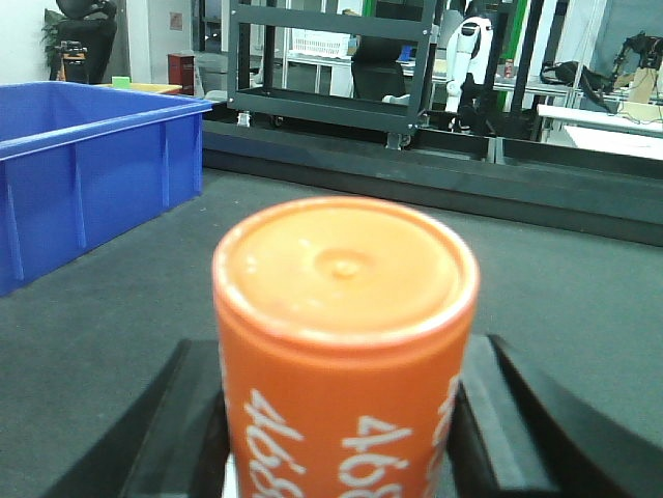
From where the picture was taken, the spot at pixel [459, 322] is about 3.1 inches away.
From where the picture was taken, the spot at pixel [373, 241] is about 3.7 inches away.
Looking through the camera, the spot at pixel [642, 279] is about 30.7 inches away.
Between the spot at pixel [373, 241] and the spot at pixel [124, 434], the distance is 2.0 inches.
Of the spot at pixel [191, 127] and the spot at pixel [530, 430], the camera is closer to the spot at pixel [530, 430].
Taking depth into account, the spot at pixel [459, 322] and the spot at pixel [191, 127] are 33.8 inches apart.
